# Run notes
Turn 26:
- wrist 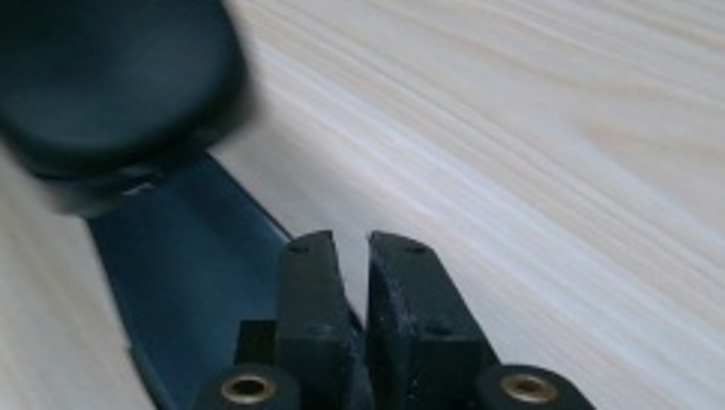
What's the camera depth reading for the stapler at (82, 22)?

12.6 cm

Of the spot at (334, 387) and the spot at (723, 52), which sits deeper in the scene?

the spot at (723, 52)

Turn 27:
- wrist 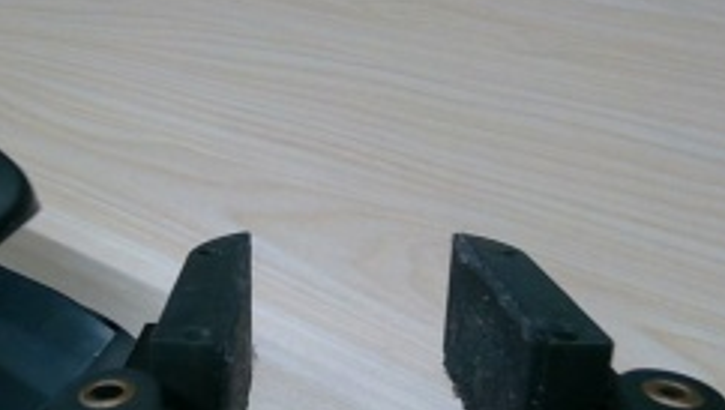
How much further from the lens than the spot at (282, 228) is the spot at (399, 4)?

13.7 cm

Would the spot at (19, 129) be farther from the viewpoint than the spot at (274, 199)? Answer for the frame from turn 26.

no

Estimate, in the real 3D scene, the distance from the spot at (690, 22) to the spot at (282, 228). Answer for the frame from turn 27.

24.9 cm

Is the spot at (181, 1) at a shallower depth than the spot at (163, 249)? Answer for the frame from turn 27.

no

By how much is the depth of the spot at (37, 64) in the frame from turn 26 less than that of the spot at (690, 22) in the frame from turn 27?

24.1 cm

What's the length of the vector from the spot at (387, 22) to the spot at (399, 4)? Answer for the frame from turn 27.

2.3 cm

